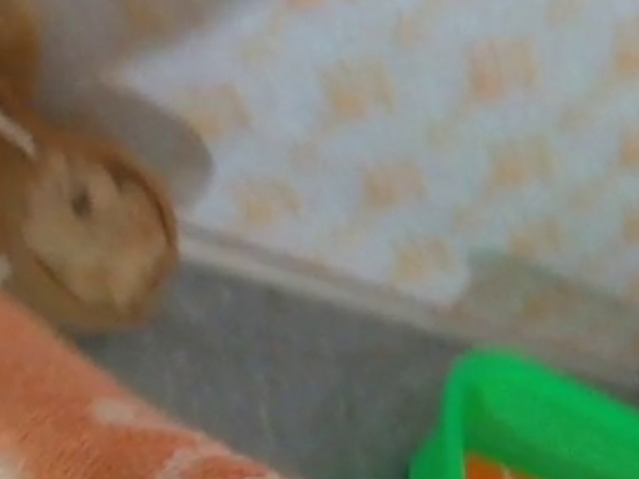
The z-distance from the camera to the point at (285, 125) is 63.1 cm.
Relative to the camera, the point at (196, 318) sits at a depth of 64.2 cm.
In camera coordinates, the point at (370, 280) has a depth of 77.1 cm.
